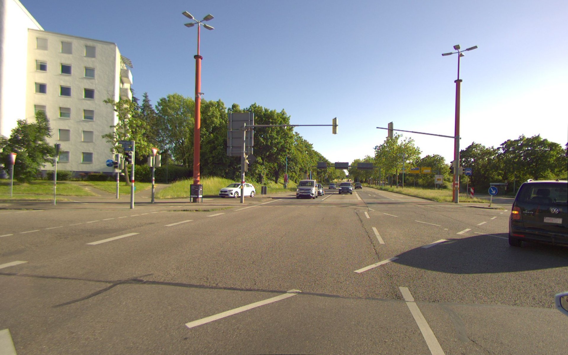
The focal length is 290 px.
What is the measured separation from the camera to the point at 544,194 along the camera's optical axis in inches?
295

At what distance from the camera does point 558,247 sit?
21.5 feet

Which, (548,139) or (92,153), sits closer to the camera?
(92,153)

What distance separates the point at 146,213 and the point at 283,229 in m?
6.59

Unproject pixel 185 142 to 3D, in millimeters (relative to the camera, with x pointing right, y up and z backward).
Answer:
(-24953, 8870, -72029)

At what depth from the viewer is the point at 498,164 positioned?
66511 mm

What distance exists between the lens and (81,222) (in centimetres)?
937

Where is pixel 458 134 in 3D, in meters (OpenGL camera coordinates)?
(14.12, 3.55, -23.84)

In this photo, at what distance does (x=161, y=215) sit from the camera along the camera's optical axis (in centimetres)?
1144

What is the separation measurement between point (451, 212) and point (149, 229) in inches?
524

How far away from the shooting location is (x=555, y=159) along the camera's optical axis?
46.4 meters

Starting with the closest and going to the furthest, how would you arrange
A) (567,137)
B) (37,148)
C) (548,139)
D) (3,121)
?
(37,148)
(3,121)
(567,137)
(548,139)

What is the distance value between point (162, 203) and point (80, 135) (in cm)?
3094

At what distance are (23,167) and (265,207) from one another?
2463 cm

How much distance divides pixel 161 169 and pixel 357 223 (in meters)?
34.9

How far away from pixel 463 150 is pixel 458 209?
7120 cm

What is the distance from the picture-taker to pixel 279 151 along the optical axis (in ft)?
159

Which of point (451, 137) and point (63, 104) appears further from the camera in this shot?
point (63, 104)

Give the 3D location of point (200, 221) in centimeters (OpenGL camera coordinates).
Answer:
(-292, -138, -993)

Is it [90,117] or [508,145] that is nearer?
[90,117]

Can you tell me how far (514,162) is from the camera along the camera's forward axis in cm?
5618

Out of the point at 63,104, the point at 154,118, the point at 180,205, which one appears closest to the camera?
the point at 180,205

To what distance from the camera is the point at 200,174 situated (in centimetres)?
4362
